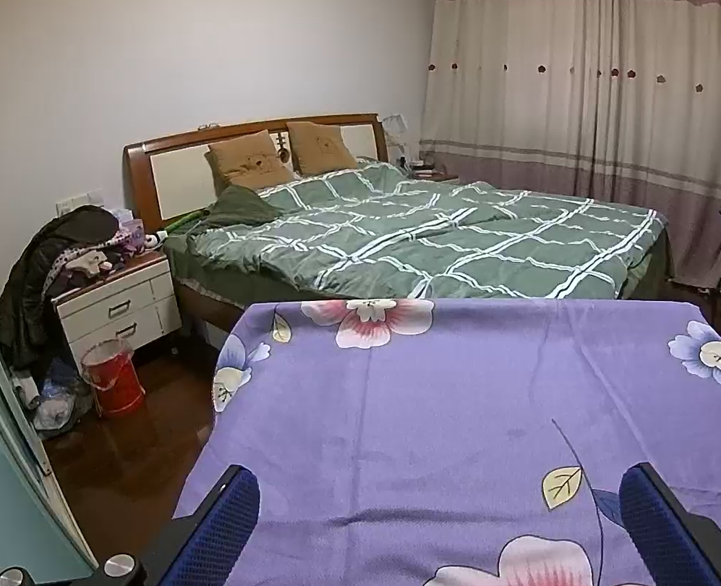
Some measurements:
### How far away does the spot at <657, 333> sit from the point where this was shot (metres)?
0.47

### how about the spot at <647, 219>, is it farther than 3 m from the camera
no

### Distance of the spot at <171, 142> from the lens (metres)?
2.09

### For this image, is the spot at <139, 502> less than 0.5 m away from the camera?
no

